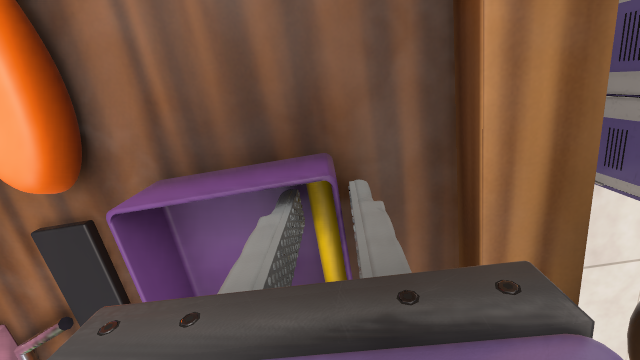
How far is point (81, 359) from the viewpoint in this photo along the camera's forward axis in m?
0.063

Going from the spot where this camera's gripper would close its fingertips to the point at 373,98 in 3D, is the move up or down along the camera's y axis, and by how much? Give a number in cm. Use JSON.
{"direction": "up", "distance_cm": 6.4}

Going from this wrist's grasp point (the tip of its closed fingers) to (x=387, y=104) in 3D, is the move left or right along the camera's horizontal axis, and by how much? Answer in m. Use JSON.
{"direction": "right", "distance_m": 0.038}

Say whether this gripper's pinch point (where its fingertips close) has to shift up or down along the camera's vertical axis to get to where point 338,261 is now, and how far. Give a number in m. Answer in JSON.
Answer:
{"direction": "down", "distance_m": 0.040}

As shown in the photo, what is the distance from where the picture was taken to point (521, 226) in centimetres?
17.6

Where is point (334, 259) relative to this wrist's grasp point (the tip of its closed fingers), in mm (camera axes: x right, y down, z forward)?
(6, 38, 9)

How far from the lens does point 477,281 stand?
6.5cm

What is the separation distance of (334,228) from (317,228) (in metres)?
0.011

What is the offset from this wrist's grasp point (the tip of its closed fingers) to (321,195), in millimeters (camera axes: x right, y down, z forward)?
(-3, -5, -6)

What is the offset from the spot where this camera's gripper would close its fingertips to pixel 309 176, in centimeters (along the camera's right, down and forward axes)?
(-0.9, -1.6, -3.9)

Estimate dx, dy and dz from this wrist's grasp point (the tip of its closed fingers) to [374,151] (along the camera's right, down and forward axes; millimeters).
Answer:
(31, -33, 6)

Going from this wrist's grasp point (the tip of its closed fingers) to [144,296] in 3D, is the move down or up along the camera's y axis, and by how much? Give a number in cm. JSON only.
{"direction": "down", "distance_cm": 5.1}

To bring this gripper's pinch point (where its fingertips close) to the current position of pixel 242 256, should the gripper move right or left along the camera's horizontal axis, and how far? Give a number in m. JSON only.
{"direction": "left", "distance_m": 0.034}

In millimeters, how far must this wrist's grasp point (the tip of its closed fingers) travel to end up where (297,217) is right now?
28

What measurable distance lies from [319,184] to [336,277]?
0.221 feet

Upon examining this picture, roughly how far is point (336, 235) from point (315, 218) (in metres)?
0.018

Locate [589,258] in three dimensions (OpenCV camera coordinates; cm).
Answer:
(110.2, 32.1, 120.7)

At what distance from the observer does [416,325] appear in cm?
5.7

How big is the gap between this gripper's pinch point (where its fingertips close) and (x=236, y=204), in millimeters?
61

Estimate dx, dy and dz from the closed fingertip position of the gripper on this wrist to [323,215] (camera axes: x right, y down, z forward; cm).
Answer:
(-0.2, 0.8, -0.1)
